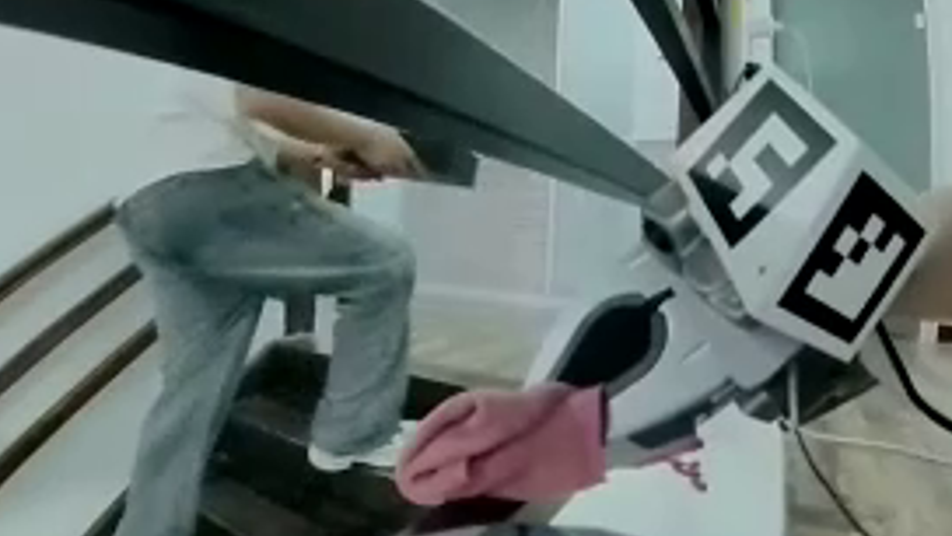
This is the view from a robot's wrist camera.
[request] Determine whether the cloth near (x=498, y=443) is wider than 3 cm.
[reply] yep
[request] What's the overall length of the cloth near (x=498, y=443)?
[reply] About 8.4 cm, I think.
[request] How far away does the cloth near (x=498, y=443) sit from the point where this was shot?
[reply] Somewhere near 20.7 cm.
